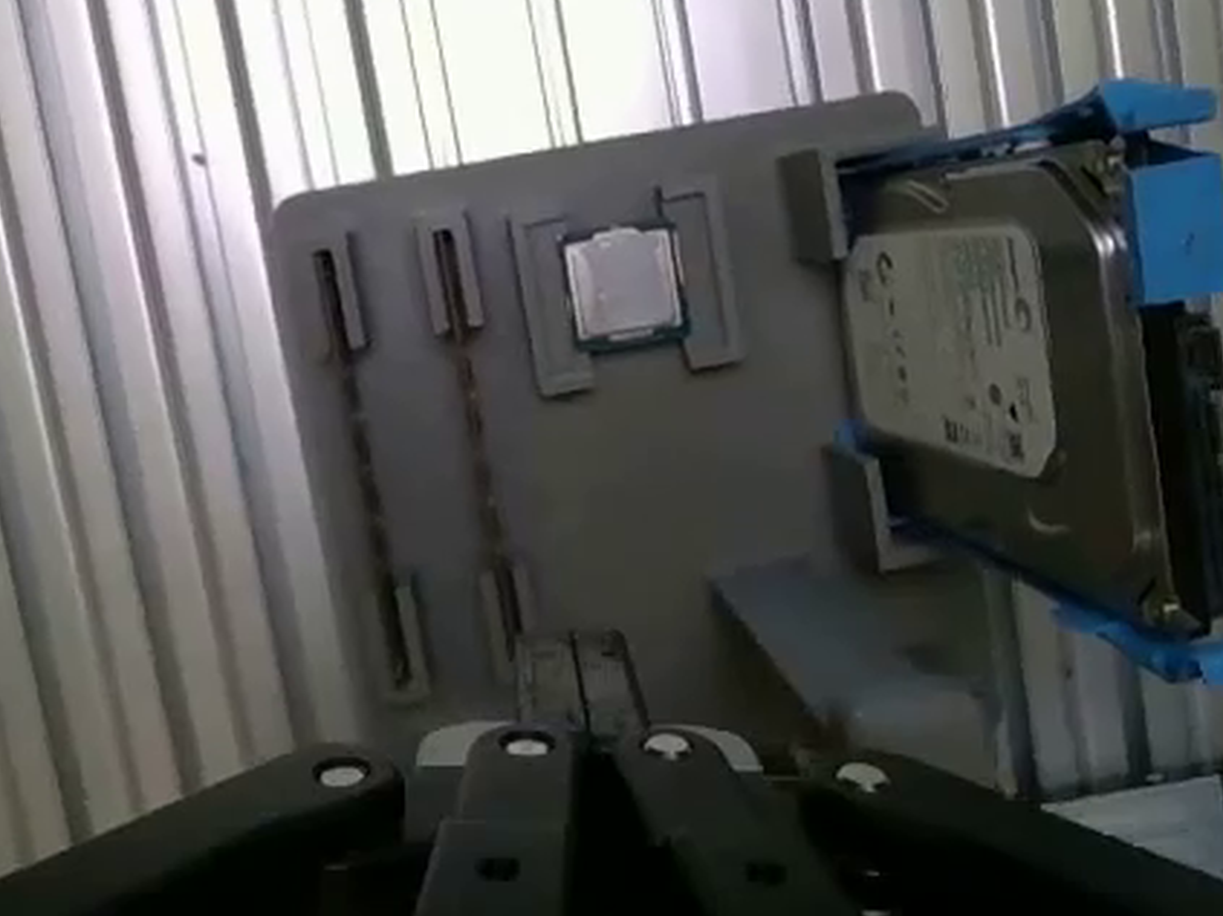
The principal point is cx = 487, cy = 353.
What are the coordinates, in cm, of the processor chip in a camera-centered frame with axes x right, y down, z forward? (4.1, -1.9, 34.9)
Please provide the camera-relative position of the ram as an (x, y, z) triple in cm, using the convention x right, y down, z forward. (-0.5, 3.4, 36.1)
